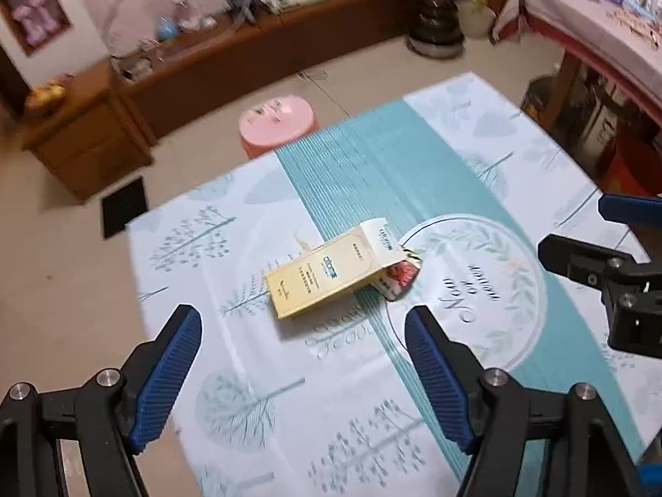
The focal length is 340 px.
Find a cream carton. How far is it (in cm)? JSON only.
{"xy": [354, 256], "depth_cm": 35.8}
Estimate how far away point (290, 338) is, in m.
0.386
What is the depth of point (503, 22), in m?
0.926
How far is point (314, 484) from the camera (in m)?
0.288
